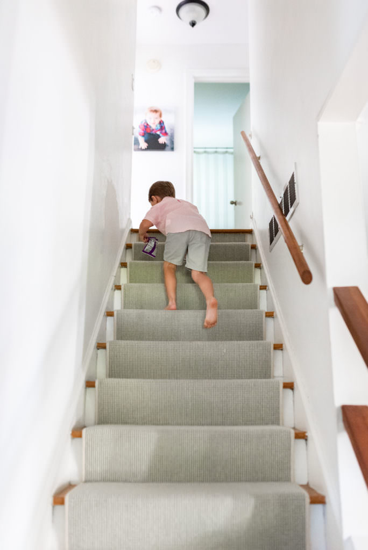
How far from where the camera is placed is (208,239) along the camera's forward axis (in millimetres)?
2660

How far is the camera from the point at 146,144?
481cm

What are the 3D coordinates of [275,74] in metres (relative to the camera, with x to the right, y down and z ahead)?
(0.50, -1.10, 2.41)

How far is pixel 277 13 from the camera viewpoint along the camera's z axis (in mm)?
2314

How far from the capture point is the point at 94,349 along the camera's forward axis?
2.07 meters

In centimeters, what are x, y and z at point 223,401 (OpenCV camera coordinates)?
(16, 53, 184)

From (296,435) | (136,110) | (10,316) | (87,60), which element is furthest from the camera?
(136,110)

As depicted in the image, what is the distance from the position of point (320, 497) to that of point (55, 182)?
1.35 meters

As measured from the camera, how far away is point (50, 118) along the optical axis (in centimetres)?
145

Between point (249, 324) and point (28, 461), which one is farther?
point (249, 324)

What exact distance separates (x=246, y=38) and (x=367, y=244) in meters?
4.17

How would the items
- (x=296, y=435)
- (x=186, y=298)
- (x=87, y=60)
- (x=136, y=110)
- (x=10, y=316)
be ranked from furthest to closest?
(x=136, y=110) > (x=186, y=298) > (x=87, y=60) > (x=296, y=435) > (x=10, y=316)

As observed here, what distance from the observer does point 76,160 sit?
1.78m

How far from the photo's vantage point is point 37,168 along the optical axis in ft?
4.36

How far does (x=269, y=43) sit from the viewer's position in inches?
101

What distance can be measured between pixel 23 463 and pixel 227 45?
193 inches

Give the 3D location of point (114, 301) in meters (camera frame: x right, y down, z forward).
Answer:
(-0.41, 0.15, 2.59)

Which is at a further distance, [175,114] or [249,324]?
[175,114]

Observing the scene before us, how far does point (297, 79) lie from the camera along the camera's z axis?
1854 millimetres

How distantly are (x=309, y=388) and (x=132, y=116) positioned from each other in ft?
8.72

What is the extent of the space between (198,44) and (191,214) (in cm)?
316

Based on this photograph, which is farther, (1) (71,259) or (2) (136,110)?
(2) (136,110)

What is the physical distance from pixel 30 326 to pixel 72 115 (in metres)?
0.89
